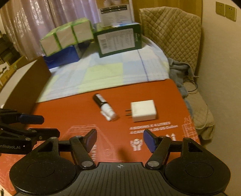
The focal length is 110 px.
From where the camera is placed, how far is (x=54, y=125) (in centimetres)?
28.3

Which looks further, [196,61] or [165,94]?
[196,61]

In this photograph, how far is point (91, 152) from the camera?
22.2 centimetres

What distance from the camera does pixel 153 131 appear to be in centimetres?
23.1

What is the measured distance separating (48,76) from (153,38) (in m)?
0.609

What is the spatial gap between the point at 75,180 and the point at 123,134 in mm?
201

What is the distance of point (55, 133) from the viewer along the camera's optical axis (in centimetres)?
15.0

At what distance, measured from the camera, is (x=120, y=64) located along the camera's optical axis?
0.408 metres

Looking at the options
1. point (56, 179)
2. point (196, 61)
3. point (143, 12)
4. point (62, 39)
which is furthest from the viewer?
point (196, 61)

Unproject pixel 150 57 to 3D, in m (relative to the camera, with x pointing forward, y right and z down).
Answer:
(0.414, 0.123, -0.188)

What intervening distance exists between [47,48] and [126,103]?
444mm

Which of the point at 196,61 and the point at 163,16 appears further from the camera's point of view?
the point at 196,61

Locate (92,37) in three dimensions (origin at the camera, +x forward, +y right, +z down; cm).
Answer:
(44.4, -12.6, -30.9)

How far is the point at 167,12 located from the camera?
1.443 feet

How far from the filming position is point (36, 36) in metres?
1.103

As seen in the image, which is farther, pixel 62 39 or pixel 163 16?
pixel 163 16

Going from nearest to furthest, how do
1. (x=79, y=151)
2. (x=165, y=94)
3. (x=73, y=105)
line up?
(x=79, y=151), (x=165, y=94), (x=73, y=105)

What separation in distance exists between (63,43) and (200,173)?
0.569m

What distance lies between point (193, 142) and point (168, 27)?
26.63 inches

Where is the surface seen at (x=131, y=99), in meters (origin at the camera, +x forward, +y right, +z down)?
(0.298, 0.029, -0.013)

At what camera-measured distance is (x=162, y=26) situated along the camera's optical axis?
49.8cm

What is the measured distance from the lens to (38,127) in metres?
0.286

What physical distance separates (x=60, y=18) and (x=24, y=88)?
131.5 centimetres
